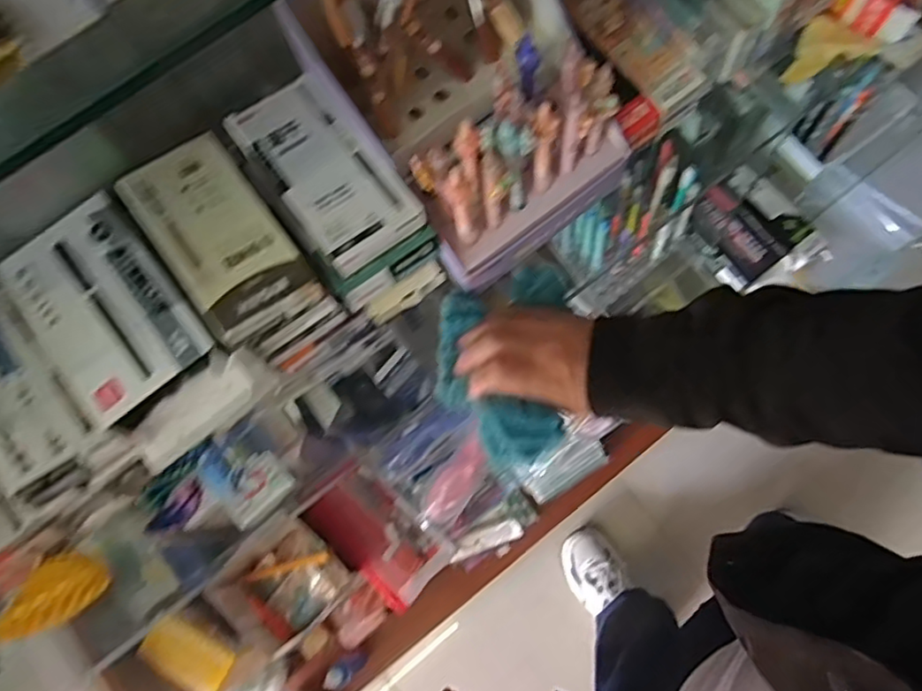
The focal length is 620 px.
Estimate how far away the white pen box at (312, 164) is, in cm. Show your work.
Opposite edges: (268, 96), (385, 253)
True size ≈ 13.8 cm
Apparent size = √((385 − 268)² + (253 − 96)²) = 196 px
Depth = focal length × true size / apparent size = 620 × 13.8 / 196 = 43.7 cm
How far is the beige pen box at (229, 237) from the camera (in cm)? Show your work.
Opposite edges: (154, 159), (258, 308)
True size ≈ 12.6 cm
Apparent size = √((258 − 154)² + (308 − 159)²) = 182 px
Depth = focal length × true size / apparent size = 620 × 12.6 / 182 = 42.9 cm
